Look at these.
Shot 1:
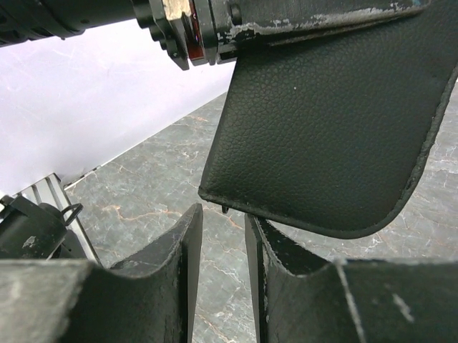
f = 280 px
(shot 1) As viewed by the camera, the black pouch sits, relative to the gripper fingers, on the right.
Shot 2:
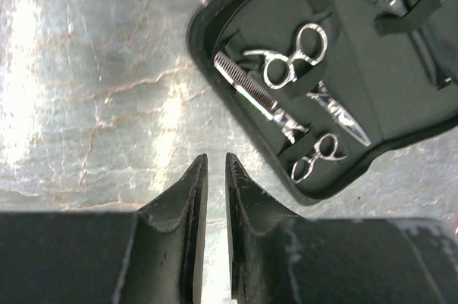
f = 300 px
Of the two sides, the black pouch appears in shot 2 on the right.
